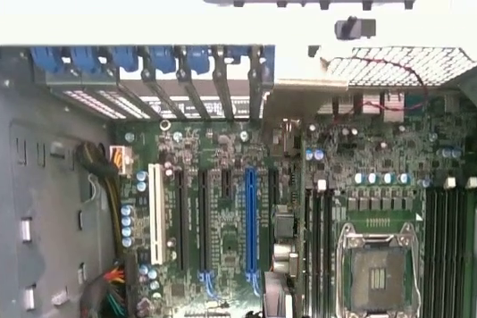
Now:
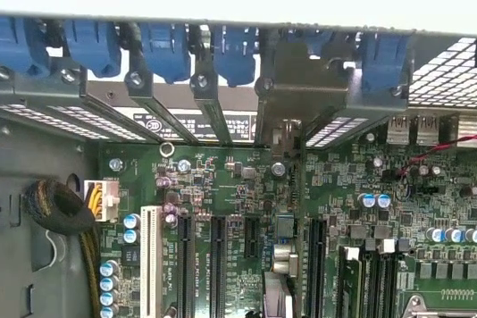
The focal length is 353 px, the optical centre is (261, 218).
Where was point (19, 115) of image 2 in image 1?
[75, 99]
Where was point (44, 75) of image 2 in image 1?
[98, 72]
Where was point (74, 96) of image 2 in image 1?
[113, 83]
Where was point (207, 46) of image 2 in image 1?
[184, 53]
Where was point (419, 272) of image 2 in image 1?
[348, 206]
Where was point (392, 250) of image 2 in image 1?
[324, 188]
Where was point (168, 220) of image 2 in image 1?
[167, 173]
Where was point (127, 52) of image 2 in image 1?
[141, 58]
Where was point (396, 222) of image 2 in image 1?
[330, 171]
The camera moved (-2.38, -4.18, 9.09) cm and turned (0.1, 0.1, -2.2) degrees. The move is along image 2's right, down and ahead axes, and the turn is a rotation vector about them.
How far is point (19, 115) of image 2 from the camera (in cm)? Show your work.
Same point in image 1: (75, 99)
Lens distortion: small
Corrected for the turn = (75, 99) rotated by (-0.1, -0.1, 2.2) degrees = (79, 93)
Disparity in x = 79 - 19 = 60 px
Pixels from centre = 79 - 261 = -182 px
Depth = (focal length × move right - pixels from centre × move ahead) / disparity = (353 × (-2.38) - (-182) × 9.09) / 60 = (-840.14 - (-1654.38)) / 60 = 814.24 / 60 = 13.6 cm
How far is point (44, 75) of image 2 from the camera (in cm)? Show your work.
Same point in image 1: (98, 72)
Lens distortion: small
Corrected for the turn = (98, 72) rotated by (-0.1, -0.1, 2.2) degrees = (103, 66)
Disparity in x = 103 - 44 = 59 px
Pixels from centre = 103 - 261 = -158 px
Depth = (focal length × move right - pixels from centre × move ahead) / disparity = (353 × (-2.38) - (-158) × 9.09) / 59 = (-840.14 - (-1436.22)) / 59 = 596.08 / 59 = 10.1 cm
